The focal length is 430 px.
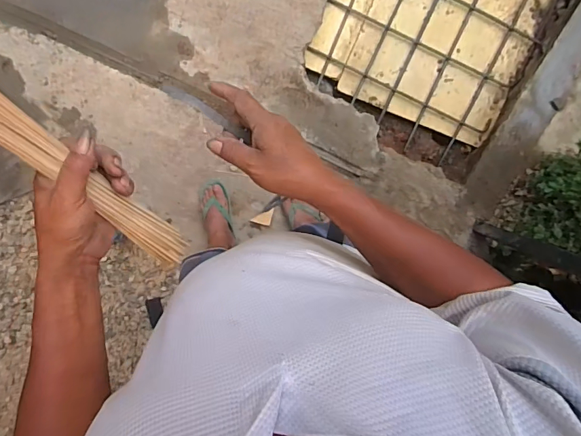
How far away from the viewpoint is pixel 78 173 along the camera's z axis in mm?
381

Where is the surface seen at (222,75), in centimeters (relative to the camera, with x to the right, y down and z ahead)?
(-23.1, -48.3, 144.1)

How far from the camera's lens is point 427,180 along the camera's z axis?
143.8 centimetres

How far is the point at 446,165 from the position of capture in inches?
61.55

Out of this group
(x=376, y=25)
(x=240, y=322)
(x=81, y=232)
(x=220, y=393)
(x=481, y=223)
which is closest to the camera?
(x=220, y=393)

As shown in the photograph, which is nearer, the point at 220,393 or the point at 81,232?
the point at 220,393

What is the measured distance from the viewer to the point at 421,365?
0.280 m

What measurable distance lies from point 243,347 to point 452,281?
8.83 inches

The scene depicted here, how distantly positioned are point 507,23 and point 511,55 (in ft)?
0.351

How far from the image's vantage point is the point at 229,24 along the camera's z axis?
142.9 centimetres

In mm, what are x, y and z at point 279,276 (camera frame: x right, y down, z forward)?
(-11, 55, 403)

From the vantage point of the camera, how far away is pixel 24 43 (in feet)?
4.683

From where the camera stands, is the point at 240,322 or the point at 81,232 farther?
the point at 81,232

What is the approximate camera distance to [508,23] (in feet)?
4.906

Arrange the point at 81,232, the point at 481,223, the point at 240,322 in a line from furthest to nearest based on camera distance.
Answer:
the point at 481,223 → the point at 81,232 → the point at 240,322

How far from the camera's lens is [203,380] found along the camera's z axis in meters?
0.303

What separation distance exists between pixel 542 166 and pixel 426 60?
20.39 inches

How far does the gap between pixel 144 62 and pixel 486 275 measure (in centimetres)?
135.5

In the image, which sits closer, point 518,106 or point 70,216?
point 70,216

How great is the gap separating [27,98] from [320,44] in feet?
3.390

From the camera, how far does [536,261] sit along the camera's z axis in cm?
110.0

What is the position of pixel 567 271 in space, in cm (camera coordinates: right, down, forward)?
(61.8, 12.1, 99.7)

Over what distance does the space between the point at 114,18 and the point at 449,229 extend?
1341 mm
